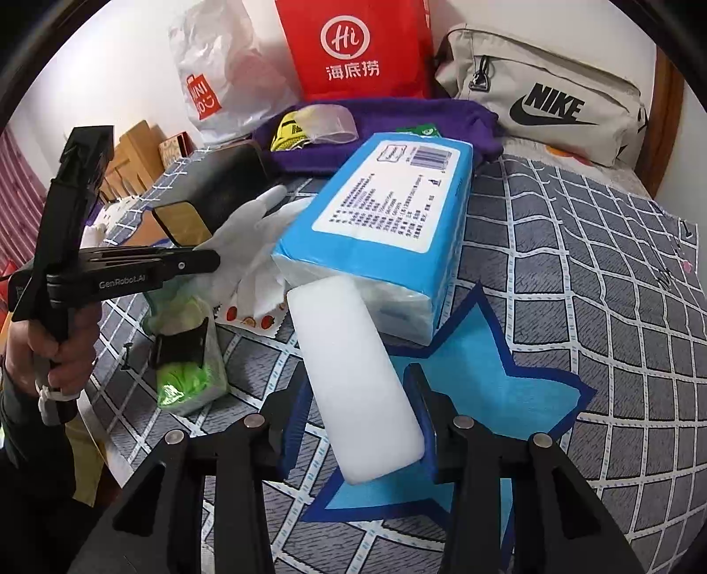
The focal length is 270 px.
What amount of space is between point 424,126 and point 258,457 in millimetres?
394

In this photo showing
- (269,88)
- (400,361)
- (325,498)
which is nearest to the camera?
(325,498)

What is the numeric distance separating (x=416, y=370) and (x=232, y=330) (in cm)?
13.4

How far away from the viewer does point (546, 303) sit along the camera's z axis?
0.482ft

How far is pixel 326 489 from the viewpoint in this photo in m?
0.116

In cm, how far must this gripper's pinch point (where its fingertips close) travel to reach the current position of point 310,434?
4.6

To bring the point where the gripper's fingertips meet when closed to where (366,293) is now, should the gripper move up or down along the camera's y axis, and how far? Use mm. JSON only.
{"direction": "up", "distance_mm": 40}

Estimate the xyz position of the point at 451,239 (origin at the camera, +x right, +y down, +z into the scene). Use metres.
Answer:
(0.047, -0.031, 0.132)

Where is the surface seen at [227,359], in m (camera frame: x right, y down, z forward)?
(-0.089, 0.040, 0.166)

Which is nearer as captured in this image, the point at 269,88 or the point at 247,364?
the point at 247,364

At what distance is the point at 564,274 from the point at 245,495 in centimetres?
20.7

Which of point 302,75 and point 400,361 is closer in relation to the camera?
point 400,361

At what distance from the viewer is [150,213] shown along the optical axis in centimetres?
33.2

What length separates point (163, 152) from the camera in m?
0.677

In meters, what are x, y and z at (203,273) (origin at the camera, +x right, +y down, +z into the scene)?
(-0.121, -0.021, 0.185)

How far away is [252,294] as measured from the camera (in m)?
0.188

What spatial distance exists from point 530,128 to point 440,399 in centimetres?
40.6

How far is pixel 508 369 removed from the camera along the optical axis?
134 mm

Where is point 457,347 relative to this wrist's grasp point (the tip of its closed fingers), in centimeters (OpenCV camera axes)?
(5.6, -1.0, 2.0)

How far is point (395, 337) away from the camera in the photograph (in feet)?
0.522

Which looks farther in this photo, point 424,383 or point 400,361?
point 400,361

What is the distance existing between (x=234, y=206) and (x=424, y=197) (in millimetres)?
198

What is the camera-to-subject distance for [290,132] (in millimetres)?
331

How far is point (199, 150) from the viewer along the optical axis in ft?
1.452

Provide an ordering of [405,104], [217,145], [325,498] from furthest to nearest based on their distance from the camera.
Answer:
[217,145] → [405,104] → [325,498]

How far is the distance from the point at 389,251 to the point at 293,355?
85 millimetres

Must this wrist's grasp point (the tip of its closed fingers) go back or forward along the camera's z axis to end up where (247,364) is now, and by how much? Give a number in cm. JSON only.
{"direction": "forward", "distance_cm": 3.3}
